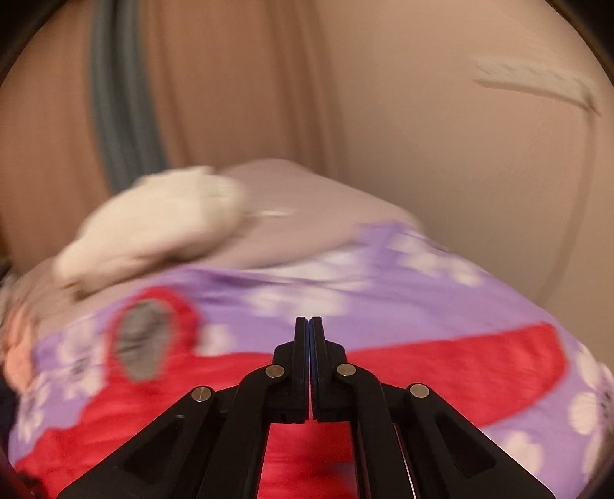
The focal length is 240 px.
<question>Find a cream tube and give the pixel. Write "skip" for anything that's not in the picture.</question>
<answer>skip</answer>
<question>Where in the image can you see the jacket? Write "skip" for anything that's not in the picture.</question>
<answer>(460,361)</answer>
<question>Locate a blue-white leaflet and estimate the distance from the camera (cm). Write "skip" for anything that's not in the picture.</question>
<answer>skip</answer>
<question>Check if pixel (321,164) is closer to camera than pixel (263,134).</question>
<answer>no</answer>
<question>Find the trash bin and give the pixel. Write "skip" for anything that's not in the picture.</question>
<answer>skip</answer>
